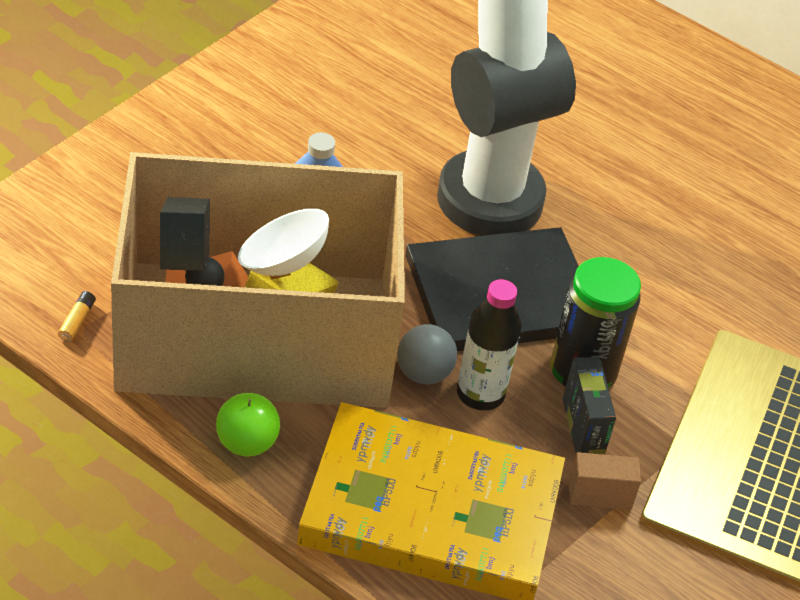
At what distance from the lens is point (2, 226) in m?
2.011

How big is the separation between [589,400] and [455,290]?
24.5 cm

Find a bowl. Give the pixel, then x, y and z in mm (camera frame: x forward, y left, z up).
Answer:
(285, 243), at (1866, 125, 62)

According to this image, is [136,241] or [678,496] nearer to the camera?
[678,496]

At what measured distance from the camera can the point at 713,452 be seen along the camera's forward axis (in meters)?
1.871

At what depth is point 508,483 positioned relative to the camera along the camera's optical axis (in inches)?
70.14

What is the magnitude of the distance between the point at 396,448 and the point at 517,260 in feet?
1.122

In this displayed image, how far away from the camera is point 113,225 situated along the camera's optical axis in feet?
6.664

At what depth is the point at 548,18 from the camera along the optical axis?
7.880ft

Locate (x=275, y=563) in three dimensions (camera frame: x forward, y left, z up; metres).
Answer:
(2.462, 0.180, -0.380)

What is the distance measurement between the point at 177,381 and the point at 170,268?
0.132 m

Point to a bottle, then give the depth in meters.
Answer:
(490, 348), 1.818 meters

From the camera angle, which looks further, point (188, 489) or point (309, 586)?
point (309, 586)

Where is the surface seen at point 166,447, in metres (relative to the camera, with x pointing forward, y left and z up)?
(1.812, 0.248, -0.157)

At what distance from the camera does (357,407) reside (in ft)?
6.007

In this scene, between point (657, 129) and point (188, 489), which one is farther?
point (657, 129)

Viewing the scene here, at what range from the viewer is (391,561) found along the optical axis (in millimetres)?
1726

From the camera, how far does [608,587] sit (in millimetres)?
1748

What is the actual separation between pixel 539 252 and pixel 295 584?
27.05 inches
